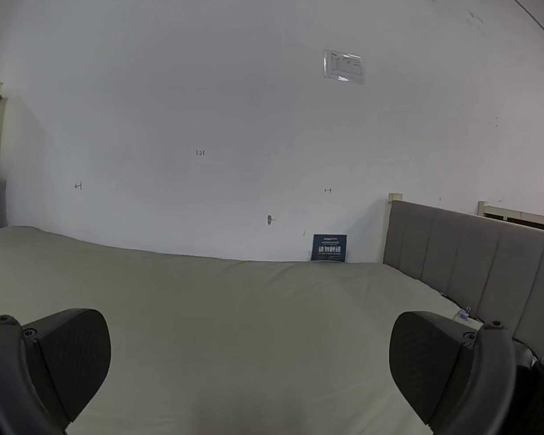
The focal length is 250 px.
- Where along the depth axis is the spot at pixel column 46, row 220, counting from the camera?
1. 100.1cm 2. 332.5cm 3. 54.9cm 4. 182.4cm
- 1.
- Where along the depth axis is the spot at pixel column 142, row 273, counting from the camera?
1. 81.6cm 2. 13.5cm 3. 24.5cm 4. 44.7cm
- 1.
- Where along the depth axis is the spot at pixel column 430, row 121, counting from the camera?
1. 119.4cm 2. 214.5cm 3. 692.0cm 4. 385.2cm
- 1.
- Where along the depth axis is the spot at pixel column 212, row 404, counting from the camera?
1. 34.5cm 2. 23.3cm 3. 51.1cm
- 1.
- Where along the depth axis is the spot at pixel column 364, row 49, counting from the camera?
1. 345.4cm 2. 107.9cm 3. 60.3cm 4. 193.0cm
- 2.
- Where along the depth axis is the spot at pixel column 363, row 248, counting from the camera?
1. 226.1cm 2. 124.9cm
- 2.
